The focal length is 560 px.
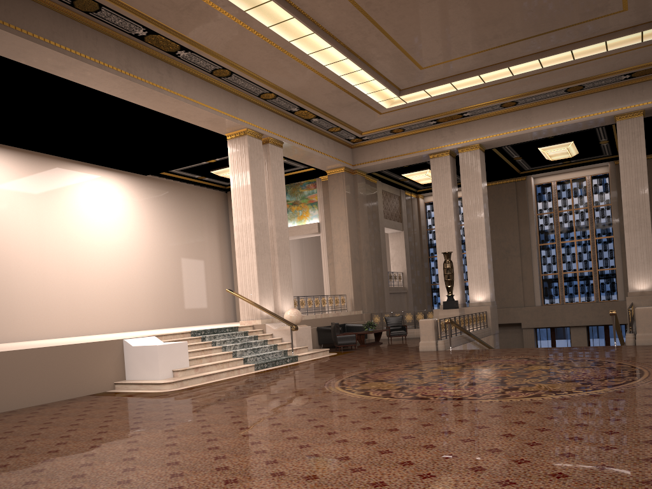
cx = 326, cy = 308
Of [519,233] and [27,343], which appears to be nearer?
[27,343]

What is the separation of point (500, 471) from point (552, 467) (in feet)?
1.29

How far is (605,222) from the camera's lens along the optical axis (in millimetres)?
23488

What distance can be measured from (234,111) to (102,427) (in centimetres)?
1029

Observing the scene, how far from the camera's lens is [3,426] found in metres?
7.58

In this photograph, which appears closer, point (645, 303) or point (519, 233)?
point (645, 303)

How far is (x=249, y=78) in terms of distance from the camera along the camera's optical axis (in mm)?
14226

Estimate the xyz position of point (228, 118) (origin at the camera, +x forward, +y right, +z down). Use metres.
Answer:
(14.57, -2.54, -4.96)

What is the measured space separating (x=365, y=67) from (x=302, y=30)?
2710 millimetres

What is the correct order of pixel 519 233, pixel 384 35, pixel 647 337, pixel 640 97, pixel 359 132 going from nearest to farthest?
pixel 647 337 → pixel 384 35 → pixel 640 97 → pixel 359 132 → pixel 519 233

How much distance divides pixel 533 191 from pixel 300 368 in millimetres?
16743

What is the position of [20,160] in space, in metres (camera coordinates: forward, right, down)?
(15.63, -8.53, -4.15)

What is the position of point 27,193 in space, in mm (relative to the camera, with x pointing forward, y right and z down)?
(15761, -8381, -3232)

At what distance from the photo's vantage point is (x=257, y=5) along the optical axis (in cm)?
1102

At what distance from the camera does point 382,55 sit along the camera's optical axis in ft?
45.8

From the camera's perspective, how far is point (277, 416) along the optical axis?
687 cm

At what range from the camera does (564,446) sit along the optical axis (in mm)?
4647

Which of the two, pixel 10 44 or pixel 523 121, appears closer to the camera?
pixel 10 44

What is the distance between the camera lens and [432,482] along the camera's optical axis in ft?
13.0

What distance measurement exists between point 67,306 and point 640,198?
17164 mm

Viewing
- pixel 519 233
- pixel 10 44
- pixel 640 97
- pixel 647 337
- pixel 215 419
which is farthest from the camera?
pixel 519 233

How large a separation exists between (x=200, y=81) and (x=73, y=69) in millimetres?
3347

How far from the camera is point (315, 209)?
864 inches
